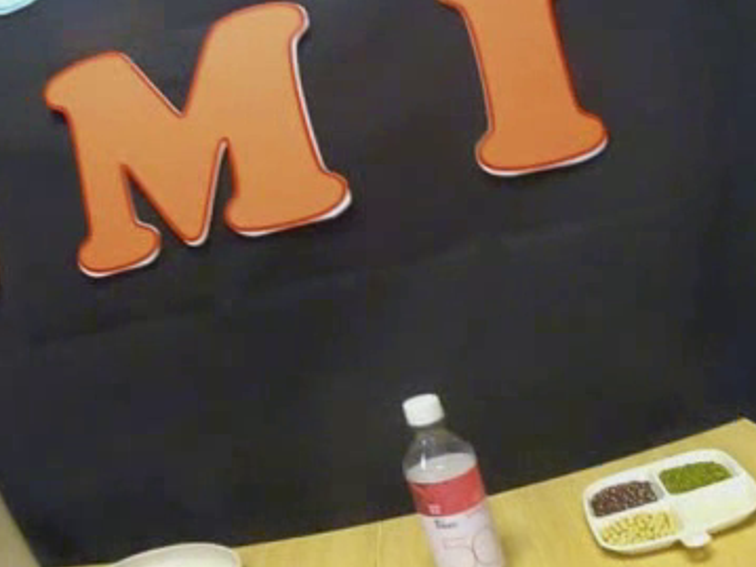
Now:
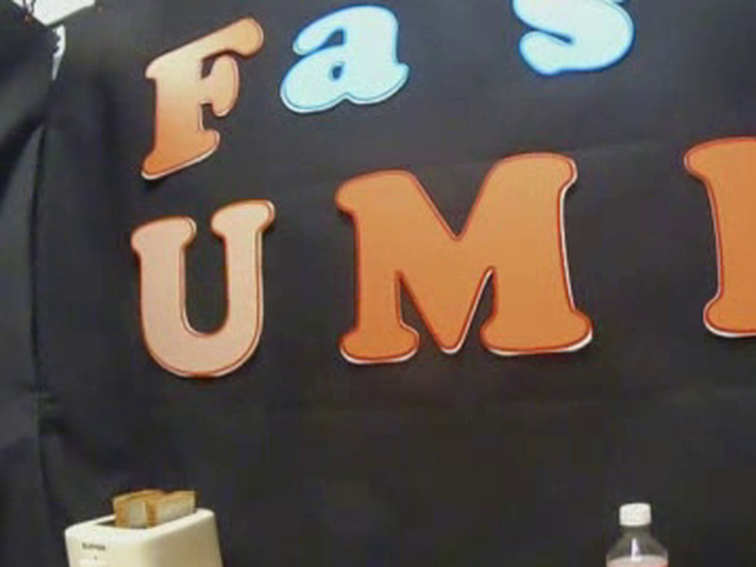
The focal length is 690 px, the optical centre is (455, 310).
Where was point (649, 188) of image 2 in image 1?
[395, 25]
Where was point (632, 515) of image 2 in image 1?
[421, 411]
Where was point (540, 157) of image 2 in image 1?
[264, 8]
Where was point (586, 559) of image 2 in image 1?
[391, 460]
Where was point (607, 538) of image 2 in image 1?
[403, 438]
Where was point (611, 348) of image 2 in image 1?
[375, 208]
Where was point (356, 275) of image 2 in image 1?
[80, 177]
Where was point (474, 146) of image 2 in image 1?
[191, 10]
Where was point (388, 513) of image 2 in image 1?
[176, 438]
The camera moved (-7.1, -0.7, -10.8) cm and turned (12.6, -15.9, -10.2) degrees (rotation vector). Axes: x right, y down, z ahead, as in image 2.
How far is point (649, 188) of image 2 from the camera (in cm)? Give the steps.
Match in image 1: (395, 25)
Lens distortion: too large to triangulate
Estimated depth: about 92.4 cm
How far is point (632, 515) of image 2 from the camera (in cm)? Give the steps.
Match in image 1: (421, 411)
Lens distortion: too large to triangulate
Estimated depth: about 59.1 cm
